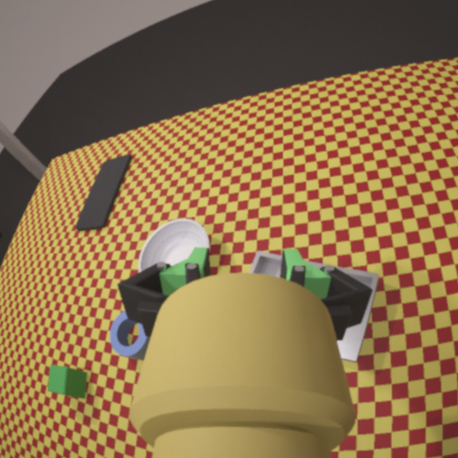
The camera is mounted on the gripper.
Question: Compute the distance along the gripper's forward axis from the finger tips to the roll of tape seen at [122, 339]. Roughly is fine.
Answer: 63 mm.

Question: Compute the distance along the gripper's forward axis from the finger tips to the phone. Roughly is fine.
Answer: 285 mm.

Question: Compute the distance along the gripper's forward axis from the finger tips to the block. Roughly is fine.
Answer: 9 mm.

Question: Compute the distance along the gripper's forward axis from the finger tips to the bowl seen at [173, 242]. Roughly is fine.
Answer: 163 mm.

